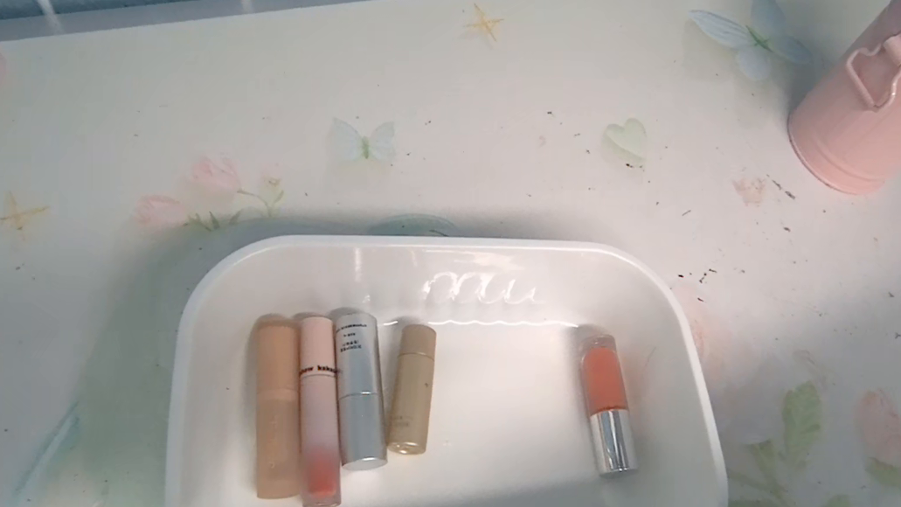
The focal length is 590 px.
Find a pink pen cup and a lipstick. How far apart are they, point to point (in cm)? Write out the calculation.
Pink pen cup: at (900, 89), depth ≈ 39.3 cm
Lipstick: at (603, 370), depth ≈ 34.1 cm
Gap in the image plane ≈ 27.2 cm
Depth gap = 39.3 − 34.1 = 5.2 cm
Distance = √(gap in the image plane² + depth gap²) = √(27.2² + 5.2²) = 27.7 cm
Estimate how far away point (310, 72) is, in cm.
39.4
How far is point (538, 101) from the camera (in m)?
0.431
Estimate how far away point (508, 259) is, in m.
0.315
